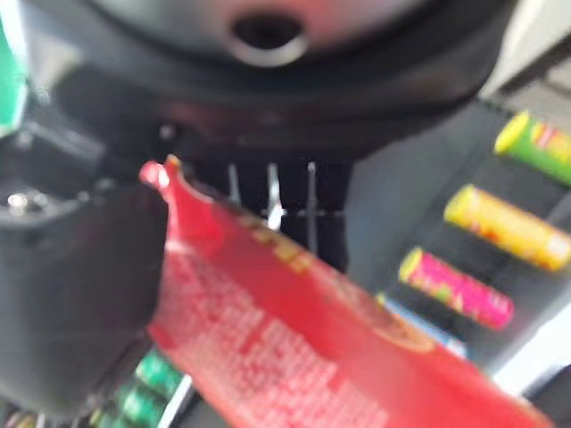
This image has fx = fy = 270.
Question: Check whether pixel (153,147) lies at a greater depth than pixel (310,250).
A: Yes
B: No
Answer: B: No

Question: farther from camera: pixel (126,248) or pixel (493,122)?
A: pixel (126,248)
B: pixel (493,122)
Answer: B: pixel (493,122)

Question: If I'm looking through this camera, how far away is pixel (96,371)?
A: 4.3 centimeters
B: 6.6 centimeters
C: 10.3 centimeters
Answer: B: 6.6 centimeters

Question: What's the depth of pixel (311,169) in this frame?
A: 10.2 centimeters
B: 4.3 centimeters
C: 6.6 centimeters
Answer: A: 10.2 centimeters

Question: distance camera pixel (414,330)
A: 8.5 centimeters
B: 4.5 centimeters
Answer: A: 8.5 centimeters

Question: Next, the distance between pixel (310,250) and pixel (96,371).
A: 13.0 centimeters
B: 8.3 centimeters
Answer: B: 8.3 centimeters

